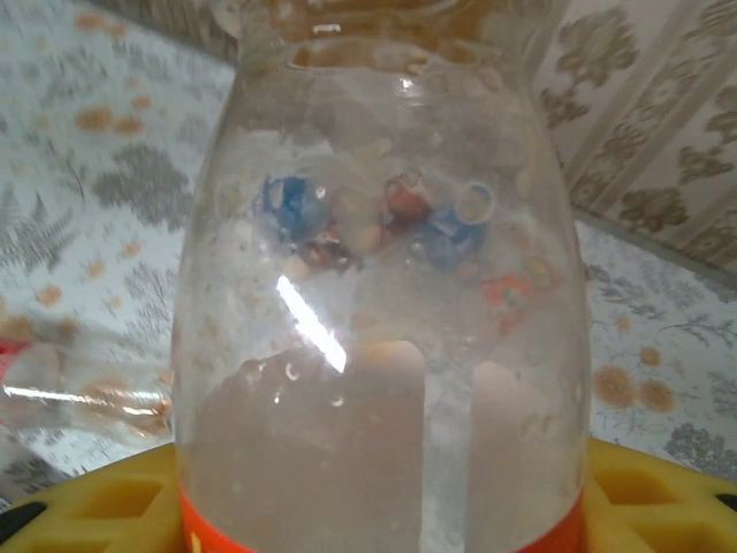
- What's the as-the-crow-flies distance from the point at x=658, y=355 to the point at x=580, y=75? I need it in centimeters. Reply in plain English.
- Looks like 27.7 cm.
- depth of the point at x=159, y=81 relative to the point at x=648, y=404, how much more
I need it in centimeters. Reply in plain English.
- The point at x=159, y=81 sits 13.5 cm further back.
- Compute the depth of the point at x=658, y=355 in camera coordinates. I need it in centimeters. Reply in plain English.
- About 43.2 cm from the camera.
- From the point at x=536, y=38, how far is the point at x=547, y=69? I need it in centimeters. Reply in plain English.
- Approximately 3.2 cm.
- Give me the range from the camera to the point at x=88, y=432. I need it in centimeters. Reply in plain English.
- Looks like 35.4 cm.
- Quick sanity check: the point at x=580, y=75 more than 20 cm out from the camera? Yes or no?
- yes
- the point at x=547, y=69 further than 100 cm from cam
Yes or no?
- no
